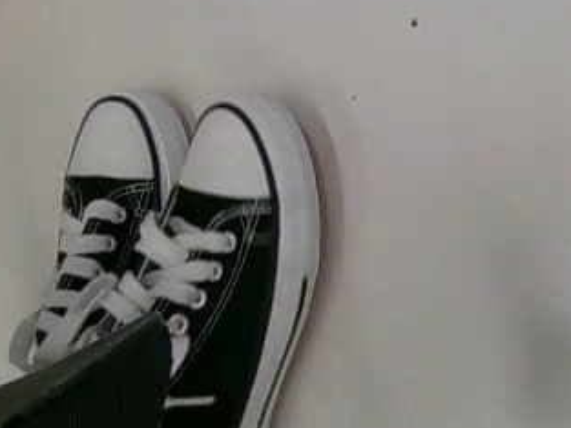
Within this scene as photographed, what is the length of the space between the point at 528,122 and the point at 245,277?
6.05 inches

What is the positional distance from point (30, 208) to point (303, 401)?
0.242 metres

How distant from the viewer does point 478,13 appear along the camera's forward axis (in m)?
0.354

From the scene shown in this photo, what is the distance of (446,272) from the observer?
0.344 m

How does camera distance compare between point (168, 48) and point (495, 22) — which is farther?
point (168, 48)

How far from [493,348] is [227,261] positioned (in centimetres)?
13.3

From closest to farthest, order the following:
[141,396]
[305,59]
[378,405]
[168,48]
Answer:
[141,396] → [378,405] → [305,59] → [168,48]

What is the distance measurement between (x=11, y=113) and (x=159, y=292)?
24.4cm

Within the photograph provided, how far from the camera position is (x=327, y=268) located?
37.9cm

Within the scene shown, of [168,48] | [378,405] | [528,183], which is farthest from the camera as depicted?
[168,48]

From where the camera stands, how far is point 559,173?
0.321m

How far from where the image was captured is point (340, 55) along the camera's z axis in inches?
15.49

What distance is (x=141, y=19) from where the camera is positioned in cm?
47.5

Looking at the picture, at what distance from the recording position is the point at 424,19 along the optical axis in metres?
0.370

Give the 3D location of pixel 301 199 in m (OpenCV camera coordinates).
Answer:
(0.009, -0.007, 0.355)

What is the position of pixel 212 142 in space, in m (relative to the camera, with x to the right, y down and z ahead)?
(-0.035, -0.035, 0.371)

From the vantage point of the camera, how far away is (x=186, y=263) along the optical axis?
1.137ft

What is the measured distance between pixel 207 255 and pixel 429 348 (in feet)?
0.383

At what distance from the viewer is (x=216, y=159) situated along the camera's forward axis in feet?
1.204

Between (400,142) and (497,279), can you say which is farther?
(400,142)

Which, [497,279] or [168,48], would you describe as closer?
[497,279]

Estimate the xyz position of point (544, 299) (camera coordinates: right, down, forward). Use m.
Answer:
(0.120, 0.040, 0.317)

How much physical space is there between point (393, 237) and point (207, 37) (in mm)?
175
